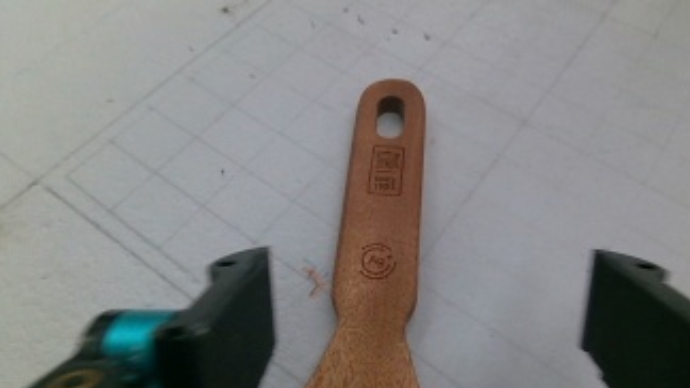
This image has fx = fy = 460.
The handle located at column 375, row 273 — depth? In cm, please.
13.6 cm
Looking at the picture, what's the actual width of the handle located at column 375, row 273? In cm, please.
2.4 cm
